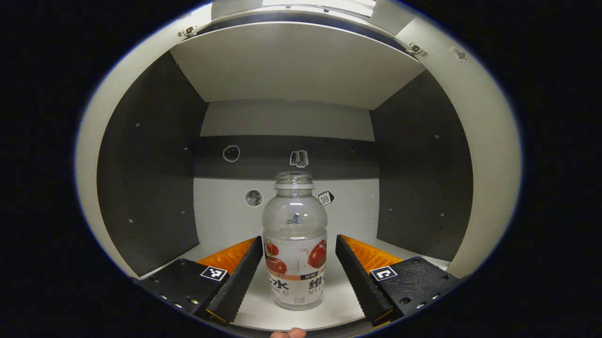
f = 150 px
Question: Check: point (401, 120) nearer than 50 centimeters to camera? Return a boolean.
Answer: True

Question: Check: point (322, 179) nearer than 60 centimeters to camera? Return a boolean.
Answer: True

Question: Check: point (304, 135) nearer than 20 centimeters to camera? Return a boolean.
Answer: False

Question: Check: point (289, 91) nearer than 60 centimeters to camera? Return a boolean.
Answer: True

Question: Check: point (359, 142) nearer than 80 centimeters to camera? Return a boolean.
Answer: True

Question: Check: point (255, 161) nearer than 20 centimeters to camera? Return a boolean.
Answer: False

